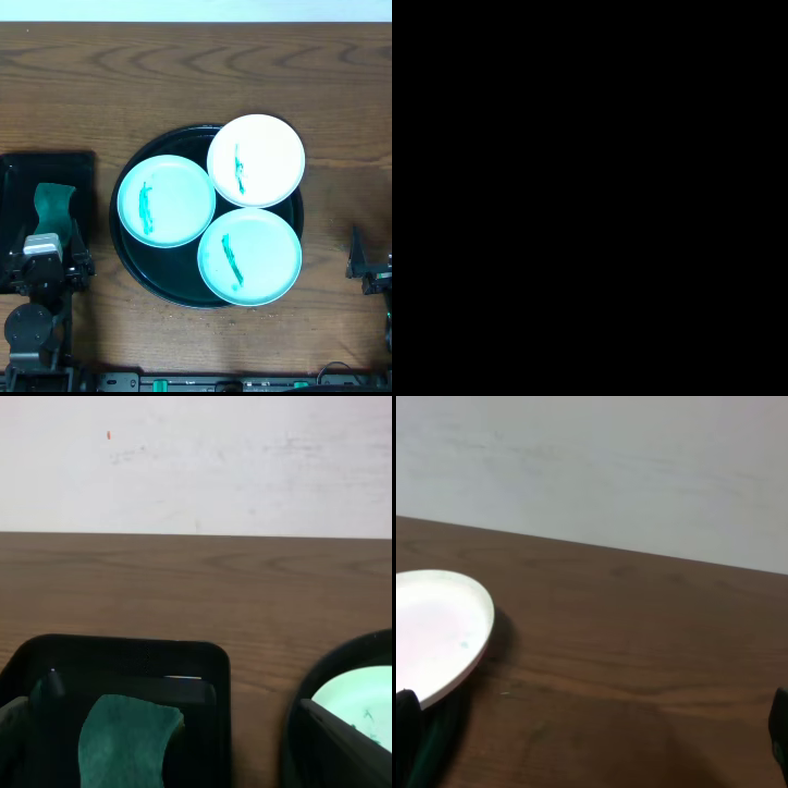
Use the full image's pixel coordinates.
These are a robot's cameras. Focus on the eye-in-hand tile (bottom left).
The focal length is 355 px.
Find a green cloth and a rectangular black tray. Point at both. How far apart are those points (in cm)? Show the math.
Green cloth: at (124, 743), depth ≈ 24.4 cm
Rectangular black tray: at (130, 655), depth ≈ 32.8 cm
Difference across the image ≈ 4.6 cm
Depth difference = 32.8 − 24.4 = 8.4 cm
Distance = √(difference across the image² + depth difference²) = √(4.6² + 8.4²) = 9.6 cm
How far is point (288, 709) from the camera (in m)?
0.295
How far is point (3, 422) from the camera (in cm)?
56.6
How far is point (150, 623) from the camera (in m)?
0.412
